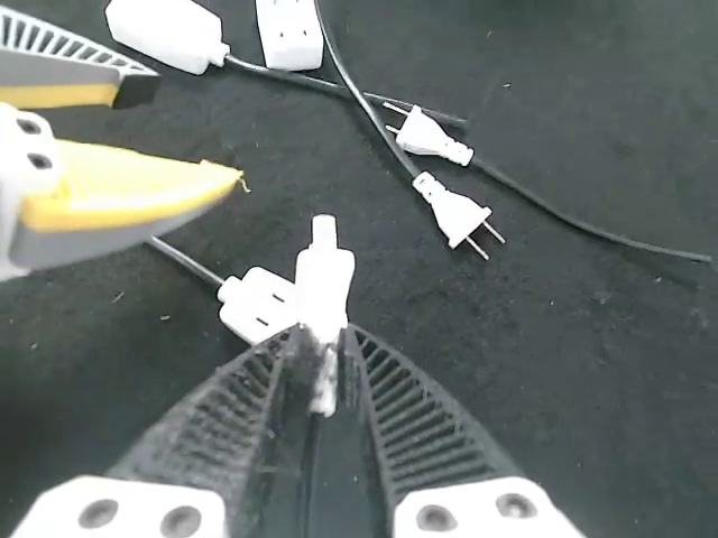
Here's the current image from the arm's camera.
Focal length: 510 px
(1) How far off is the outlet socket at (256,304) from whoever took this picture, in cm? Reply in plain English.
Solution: Measured from the camera, the outlet socket at (256,304) is 21.1 cm away.
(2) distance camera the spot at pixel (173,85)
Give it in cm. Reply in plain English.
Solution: The camera sees the spot at pixel (173,85) at a depth of 25.6 cm.
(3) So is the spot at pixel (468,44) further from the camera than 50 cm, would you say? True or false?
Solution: False.
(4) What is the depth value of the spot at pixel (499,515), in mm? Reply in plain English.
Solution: The spot at pixel (499,515) appears at a camera distance of 70 mm.
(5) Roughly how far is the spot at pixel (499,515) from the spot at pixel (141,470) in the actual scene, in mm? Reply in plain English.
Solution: The estimated distance from the spot at pixel (141,470) to the spot at pixel (499,515) is 51 mm.
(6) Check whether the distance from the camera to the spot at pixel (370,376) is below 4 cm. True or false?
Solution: False.
